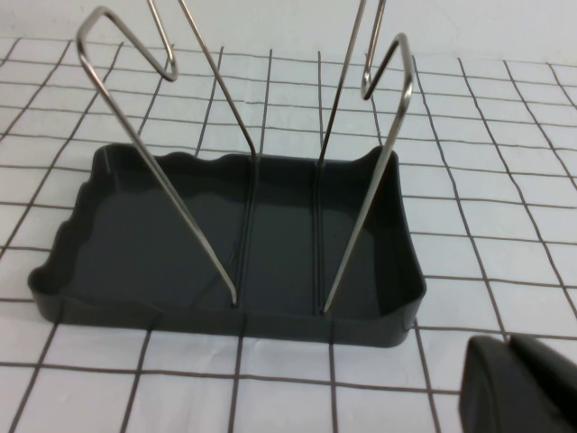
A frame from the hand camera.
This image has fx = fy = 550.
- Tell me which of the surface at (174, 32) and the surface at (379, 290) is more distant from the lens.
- The surface at (174, 32)
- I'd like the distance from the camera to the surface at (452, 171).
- 50.7 cm
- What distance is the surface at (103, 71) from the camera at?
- 57.1 cm
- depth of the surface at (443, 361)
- 35.4 cm
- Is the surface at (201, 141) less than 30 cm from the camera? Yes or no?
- No
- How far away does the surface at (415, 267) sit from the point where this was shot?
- 36.1 cm
